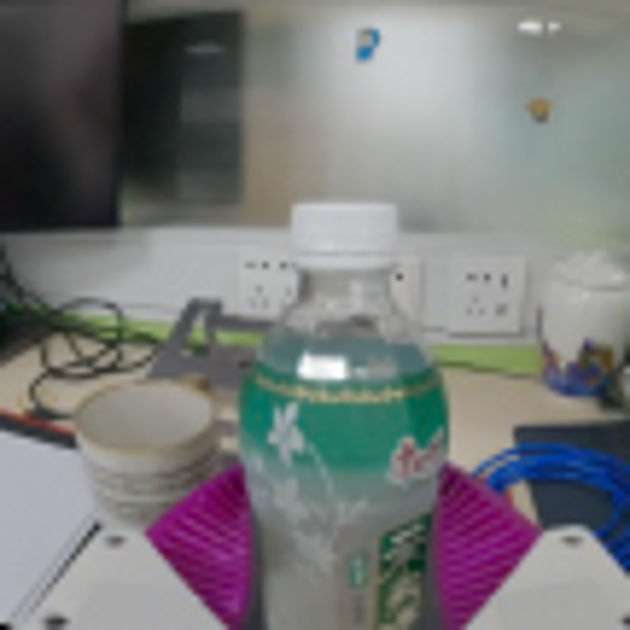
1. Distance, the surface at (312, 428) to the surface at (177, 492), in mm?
183 millimeters
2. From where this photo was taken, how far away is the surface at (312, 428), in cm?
10.8 centimeters
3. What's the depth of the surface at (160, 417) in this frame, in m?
0.324 meters
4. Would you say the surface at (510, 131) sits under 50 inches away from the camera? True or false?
true
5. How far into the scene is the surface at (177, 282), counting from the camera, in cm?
58.5 centimeters
